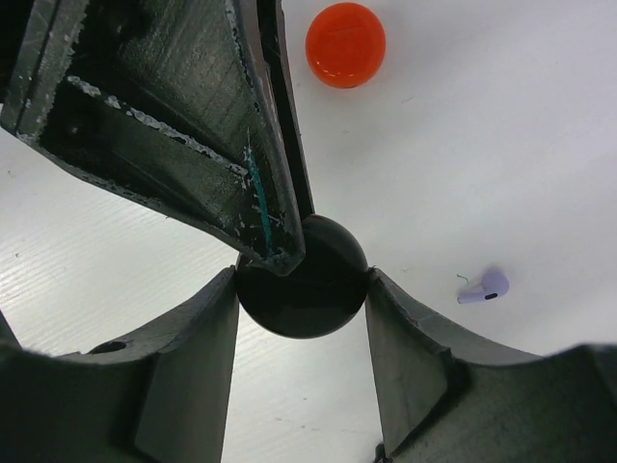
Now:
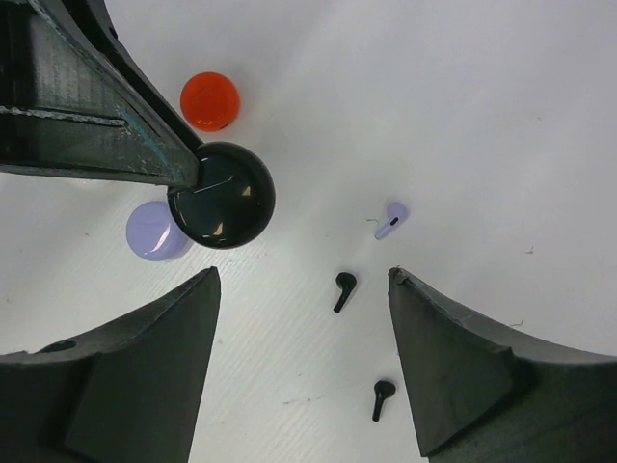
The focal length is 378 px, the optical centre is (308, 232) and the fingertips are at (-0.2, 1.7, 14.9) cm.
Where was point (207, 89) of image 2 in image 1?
[353, 30]
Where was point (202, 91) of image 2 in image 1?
[345, 29]
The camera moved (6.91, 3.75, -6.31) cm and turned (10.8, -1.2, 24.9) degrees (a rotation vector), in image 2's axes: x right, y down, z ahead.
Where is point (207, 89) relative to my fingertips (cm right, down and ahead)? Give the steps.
Same point in image 1: (353, 30)
Lens distortion: small
With the camera's turn undone = (353, 30) rotated by (-10.8, 1.2, -24.9) degrees = (289, 110)
Disparity in x = 289 − 207 = 82 px
Pixels from centre = 289 − 308 = -19 px
Depth = (focal length × move right − pixels from centre × move ahead) / disparity = (378 × 6.91 − (-19) × (-6.31)) / 82 = (2611.98 − 119.89) / 82 = 2492.09 / 82 = 30.4 cm
Right of the camera = (x − centre x) × depth / focal length = (207 − 308) × 30.4 / 378 = -8.1 cm
Down from the camera = (y − centre y) × depth / focal length = (89 − 232) × 30.4 / 378 = -11.5 cm
Offset = (right, down, depth) − fingertips = (-8.1, -11.5, 30.4) − (-0.2, 1.7, 14.9) = (-7.9, -13.2, 15.5) cm
Would the fingertips close on that exact spot? no
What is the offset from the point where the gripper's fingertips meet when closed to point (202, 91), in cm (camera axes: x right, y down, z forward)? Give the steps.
Same point in image 1: (345, 29)
Lens distortion: small
With the camera's turn undone = (345, 29) rotated by (-10.8, 1.2, -24.9) degrees = (282, 113)
Disparity in x = 282 − 202 = 80 px
Pixels from centre = 282 − 308 = -26 px
Depth = (focal length × move right − pixels from centre × move ahead) / disparity = (378 × 6.91 − (-26) × (-6.31)) / 80 = (2611.98 − 164.06) / 80 = 2447.92 / 80 = 30.6 cm
Right of the camera ≈ -8.6 cm
Down from the camera ≈ -11.6 cm
Offset = (right, down, depth) − fingertips = (-8.6, -11.6, 30.6) − (-0.2, 1.7, 14.9) = (-8.4, -13.3, 15.7) cm
Would the fingertips close on that exact spot? no
